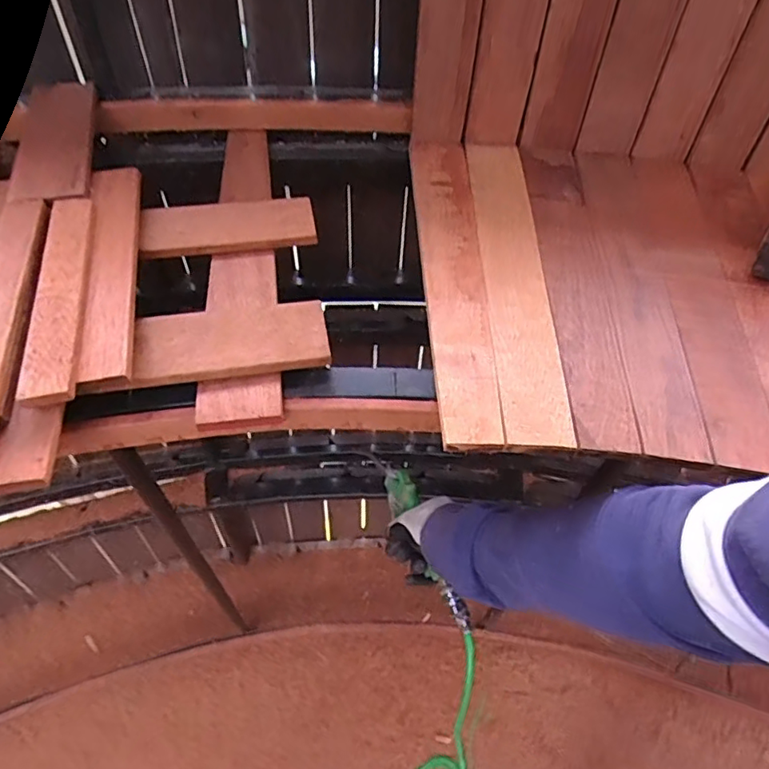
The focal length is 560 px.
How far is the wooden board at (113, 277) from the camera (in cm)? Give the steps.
Edge pixels: (121, 168), (104, 381)
Actual size ≈ 17.7 cm
Size in the image = sqrt((121 - 104)^2 + (381 - 168)^2) = 214 px
Depth = focal length * actual size / size in the image = 560 * 17.7 / 214 = 46.3 cm
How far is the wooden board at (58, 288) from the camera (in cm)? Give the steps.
Edge pixels: (81, 197), (43, 404)
Actual size ≈ 15.9 cm
Size in the image = sqrt((81 - 43)^2 + (404 - 197)^2) = 210 px
Depth = focal length * actual size / size in the image = 560 * 15.9 / 210 = 42.4 cm
